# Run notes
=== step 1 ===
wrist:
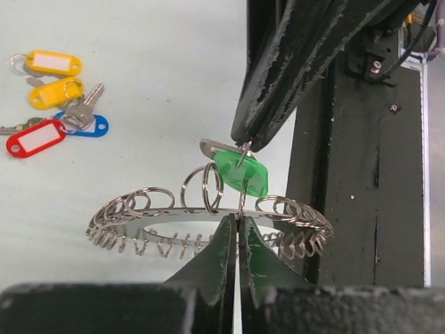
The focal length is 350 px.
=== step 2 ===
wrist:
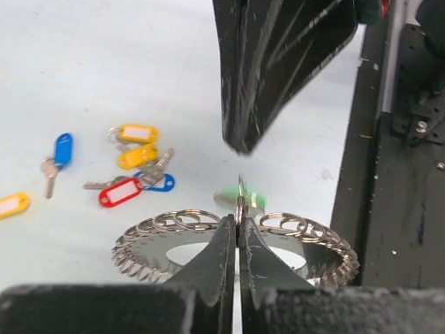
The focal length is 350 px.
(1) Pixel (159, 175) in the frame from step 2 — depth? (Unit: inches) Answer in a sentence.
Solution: Pixel (159, 175) in the frame from step 2 sits about 15.7 inches away.
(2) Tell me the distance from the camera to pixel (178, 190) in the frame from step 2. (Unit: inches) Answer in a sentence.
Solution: I'd say 15.6 inches.
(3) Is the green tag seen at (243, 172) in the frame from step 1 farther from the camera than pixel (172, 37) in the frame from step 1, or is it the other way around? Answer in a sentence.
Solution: The farther one is pixel (172, 37) in the frame from step 1.
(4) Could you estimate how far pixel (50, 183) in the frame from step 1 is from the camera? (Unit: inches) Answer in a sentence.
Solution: I'd estimate 12.0 inches.
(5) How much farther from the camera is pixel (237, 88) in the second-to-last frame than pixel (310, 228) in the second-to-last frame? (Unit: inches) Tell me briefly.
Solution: 7.8 inches more distance.
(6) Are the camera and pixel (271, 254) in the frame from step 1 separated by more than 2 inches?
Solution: yes
